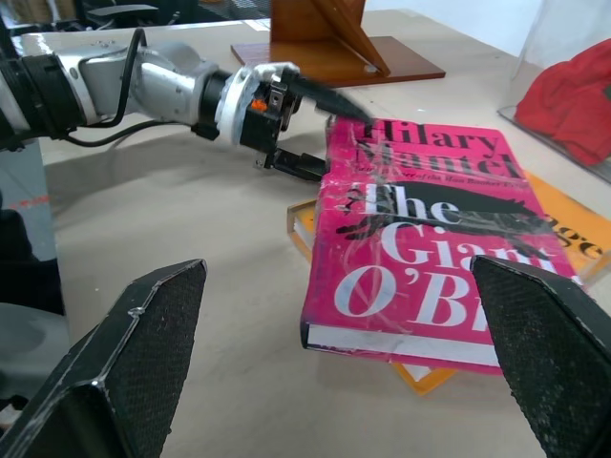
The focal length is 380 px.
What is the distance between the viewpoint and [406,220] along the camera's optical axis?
9.57 inches

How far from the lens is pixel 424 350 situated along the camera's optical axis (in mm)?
194

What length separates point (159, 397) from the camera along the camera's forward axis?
7.1cm

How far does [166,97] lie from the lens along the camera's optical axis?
0.986ft

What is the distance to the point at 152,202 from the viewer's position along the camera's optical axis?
1.036 feet

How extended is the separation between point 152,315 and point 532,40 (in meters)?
0.528

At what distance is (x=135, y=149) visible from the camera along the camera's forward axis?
1.214 feet

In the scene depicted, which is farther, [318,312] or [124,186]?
[124,186]

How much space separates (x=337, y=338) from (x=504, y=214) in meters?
0.147

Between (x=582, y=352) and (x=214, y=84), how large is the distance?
0.300m

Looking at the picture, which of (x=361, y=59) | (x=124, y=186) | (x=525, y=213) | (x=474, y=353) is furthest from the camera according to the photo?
(x=361, y=59)

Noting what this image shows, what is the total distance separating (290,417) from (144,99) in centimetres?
26.4

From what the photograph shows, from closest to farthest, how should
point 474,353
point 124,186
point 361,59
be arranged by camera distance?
point 474,353 → point 124,186 → point 361,59

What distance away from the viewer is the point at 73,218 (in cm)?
29.8

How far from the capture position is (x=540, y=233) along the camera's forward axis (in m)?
0.238

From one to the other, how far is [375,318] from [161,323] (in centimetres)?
13.6

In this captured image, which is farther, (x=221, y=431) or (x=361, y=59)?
(x=361, y=59)

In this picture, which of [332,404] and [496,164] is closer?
[332,404]

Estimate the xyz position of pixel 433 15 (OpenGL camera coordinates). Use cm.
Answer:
(29.5, 48.2, -82.9)

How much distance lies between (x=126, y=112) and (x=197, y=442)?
0.265 m

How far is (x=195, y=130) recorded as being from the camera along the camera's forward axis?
32.5 centimetres

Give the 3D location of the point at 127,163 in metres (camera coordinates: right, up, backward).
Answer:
(-0.166, 0.064, -0.353)

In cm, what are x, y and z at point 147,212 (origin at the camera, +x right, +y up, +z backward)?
(-12.8, 1.5, -30.8)
